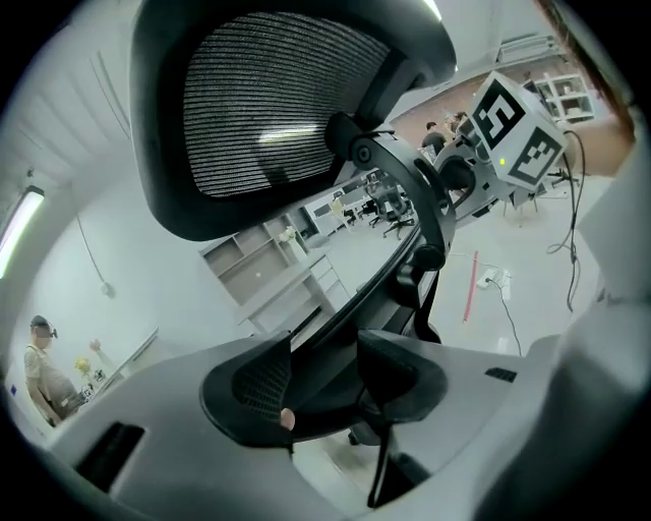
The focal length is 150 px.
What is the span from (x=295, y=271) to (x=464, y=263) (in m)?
1.68

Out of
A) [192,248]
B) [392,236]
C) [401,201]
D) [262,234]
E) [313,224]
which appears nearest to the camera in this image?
[192,248]

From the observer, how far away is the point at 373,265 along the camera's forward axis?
213.1 centimetres

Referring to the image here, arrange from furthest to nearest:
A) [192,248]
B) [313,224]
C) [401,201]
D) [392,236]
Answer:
[313,224]
[392,236]
[401,201]
[192,248]

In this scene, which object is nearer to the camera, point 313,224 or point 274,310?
point 274,310

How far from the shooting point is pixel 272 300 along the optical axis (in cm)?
108.6

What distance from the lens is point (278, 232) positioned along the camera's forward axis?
1.51 m

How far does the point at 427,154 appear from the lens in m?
1.92

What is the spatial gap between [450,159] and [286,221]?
1.54 meters

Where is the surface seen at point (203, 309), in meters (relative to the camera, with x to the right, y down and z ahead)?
(-1.056, 0.450, 1.103)

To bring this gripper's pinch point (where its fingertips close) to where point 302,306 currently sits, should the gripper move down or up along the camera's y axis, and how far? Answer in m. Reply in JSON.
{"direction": "down", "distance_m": 0.454}

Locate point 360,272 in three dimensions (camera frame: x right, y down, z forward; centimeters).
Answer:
(51.1, 19.7, 215.7)

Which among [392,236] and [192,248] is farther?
[392,236]

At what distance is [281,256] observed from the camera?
1.54m

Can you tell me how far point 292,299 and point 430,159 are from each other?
291.1cm

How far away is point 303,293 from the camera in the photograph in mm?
1615

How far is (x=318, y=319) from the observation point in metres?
1.73

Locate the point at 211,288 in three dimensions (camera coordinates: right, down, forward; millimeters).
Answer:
(-979, 259, 1135)

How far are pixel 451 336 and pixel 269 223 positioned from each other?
1.79 m

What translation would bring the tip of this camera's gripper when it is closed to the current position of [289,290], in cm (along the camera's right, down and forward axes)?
(-28.7, 19.9, 106.4)

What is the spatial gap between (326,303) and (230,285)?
0.95 m

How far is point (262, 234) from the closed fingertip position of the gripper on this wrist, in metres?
1.45

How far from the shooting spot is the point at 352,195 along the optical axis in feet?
10.82

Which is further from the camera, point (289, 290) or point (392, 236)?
point (392, 236)

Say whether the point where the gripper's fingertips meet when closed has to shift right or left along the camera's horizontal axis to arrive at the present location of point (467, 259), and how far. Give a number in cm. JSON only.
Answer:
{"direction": "right", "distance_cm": 145.0}

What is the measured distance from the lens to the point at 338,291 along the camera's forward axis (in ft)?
4.90

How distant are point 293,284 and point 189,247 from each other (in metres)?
0.94
